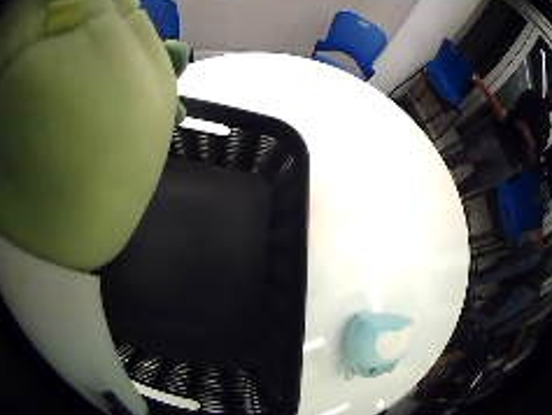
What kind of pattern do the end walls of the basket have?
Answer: Rows of small openings
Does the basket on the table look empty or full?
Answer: Empty
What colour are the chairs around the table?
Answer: Blue
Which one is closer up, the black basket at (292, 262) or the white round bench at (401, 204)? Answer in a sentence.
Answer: Comparing how far the black basket at (292, 262) and the white round bench at (401, 204) are from the camera, the nearer is the black basket.
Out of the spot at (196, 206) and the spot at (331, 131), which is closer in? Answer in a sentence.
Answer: In the comparison between the spot at (196, 206) and the spot at (331, 131), the closer to the camera is the spot at (196, 206).
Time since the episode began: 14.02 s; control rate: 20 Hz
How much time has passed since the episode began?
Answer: 14.02 s have passed since the episode began.
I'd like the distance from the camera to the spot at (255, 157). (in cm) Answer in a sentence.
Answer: The camera is separated from the spot at (255, 157) by 25.1 centimetres.
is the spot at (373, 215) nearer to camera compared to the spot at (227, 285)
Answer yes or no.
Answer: no
